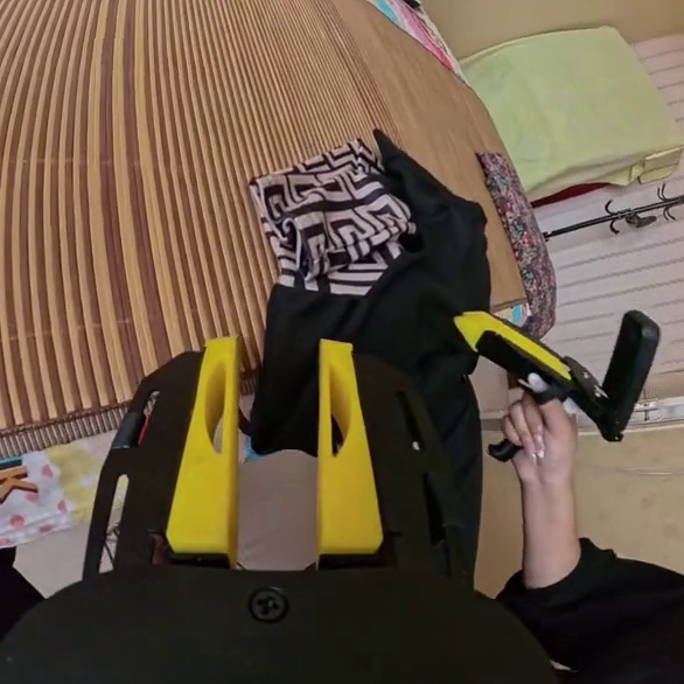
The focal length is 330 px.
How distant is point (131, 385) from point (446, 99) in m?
0.960

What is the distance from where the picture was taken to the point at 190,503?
6.3 cm

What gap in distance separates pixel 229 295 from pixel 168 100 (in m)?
0.153

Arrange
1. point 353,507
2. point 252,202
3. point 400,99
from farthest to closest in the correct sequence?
1. point 400,99
2. point 252,202
3. point 353,507

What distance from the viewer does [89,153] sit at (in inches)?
5.15

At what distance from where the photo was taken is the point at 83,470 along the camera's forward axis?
0.118 metres

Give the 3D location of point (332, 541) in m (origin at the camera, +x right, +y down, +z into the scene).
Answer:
(-0.001, 0.042, 0.062)

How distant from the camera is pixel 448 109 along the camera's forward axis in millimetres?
699

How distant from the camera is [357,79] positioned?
38.7 cm

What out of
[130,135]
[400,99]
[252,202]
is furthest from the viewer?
[400,99]

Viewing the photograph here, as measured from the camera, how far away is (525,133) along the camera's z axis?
161.7 centimetres

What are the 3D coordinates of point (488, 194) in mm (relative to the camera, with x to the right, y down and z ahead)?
(385, -371, 762)

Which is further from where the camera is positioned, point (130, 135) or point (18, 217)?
point (130, 135)

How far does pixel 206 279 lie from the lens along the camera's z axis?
0.174m

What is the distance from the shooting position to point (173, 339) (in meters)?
0.153

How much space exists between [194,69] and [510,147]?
2148mm

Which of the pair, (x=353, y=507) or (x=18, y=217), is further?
(x=18, y=217)

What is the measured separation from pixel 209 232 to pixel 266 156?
95 millimetres

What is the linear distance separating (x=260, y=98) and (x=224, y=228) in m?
0.153

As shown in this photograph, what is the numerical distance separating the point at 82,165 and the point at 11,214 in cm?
5.0

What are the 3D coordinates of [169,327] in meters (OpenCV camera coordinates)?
(-0.088, -0.008, 0.153)

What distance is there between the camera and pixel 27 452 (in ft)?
0.312

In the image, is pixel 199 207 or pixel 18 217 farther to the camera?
pixel 199 207
